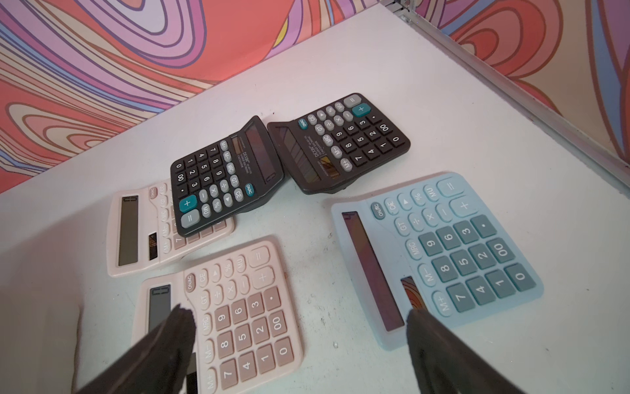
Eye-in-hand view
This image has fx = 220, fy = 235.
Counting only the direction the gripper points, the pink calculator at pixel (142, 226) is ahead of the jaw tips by 18.5 centimetres.
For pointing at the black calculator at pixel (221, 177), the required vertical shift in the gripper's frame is down.
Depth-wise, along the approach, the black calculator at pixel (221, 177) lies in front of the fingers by 20.9 centimetres.
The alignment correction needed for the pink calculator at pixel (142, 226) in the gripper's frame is 21.9 centimetres left and 7.8 centimetres down.
